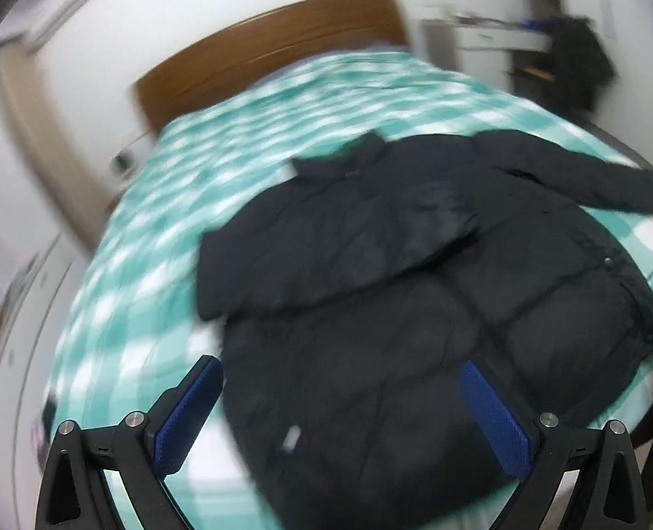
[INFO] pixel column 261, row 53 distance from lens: 1.32 m
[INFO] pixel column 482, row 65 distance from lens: 1.36 m
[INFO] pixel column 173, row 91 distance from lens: 1.34 m
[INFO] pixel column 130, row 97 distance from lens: 1.31 m
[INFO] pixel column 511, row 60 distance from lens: 1.35 m
